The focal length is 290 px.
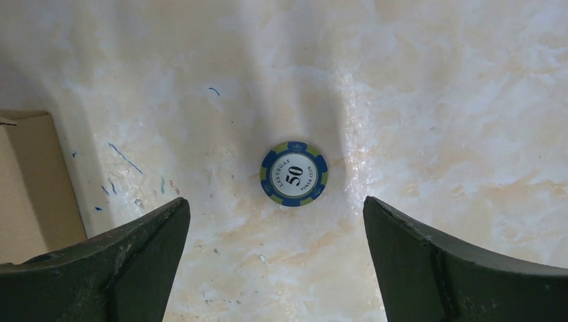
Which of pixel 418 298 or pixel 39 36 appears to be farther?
pixel 39 36

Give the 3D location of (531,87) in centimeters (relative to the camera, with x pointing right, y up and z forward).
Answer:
(13.8, 4.2, 16.0)

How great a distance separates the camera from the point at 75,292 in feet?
0.216

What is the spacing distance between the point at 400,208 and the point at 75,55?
0.204m

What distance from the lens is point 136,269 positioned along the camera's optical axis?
9.4 centimetres

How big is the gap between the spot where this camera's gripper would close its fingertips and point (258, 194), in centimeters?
2.9

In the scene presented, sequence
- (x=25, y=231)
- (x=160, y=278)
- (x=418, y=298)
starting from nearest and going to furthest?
(x=418, y=298)
(x=160, y=278)
(x=25, y=231)

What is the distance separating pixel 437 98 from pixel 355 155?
0.179 ft

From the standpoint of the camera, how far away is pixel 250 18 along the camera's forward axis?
147mm

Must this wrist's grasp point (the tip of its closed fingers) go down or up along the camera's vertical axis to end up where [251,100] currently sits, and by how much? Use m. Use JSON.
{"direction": "up", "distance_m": 0.054}

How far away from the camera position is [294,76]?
0.510ft

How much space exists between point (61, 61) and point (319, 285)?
0.202 metres

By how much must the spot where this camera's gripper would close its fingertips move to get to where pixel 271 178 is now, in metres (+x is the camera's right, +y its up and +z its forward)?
(-0.004, 0.011, 0.023)

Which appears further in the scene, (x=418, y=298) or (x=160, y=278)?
(x=160, y=278)

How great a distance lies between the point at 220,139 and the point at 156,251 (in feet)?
0.245

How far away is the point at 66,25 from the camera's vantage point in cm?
14.6

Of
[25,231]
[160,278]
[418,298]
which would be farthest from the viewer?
[25,231]

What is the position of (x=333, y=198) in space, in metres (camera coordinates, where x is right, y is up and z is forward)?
(0.030, -0.022, 0.177)

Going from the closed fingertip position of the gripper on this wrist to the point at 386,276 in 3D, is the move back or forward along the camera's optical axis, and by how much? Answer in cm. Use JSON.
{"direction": "back", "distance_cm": 3.2}

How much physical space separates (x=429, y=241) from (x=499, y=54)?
0.127 metres

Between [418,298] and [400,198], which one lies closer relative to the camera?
[418,298]

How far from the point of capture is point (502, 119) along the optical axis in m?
0.165

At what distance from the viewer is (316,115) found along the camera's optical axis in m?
0.162

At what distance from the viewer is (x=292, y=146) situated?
6.57 inches

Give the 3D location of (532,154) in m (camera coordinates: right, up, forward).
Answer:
(0.149, 0.005, 0.171)

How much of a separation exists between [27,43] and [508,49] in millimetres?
253

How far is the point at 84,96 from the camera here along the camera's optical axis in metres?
0.156
